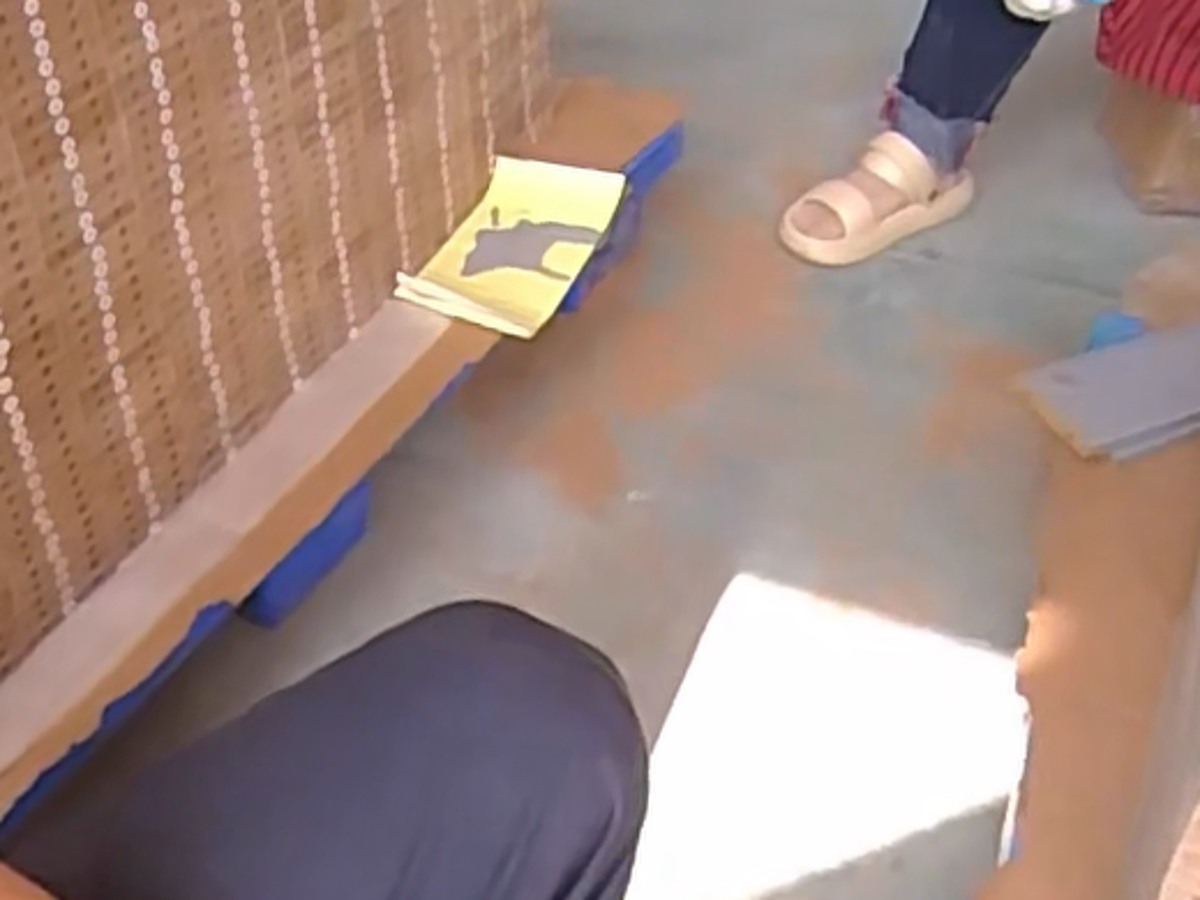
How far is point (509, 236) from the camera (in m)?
1.159
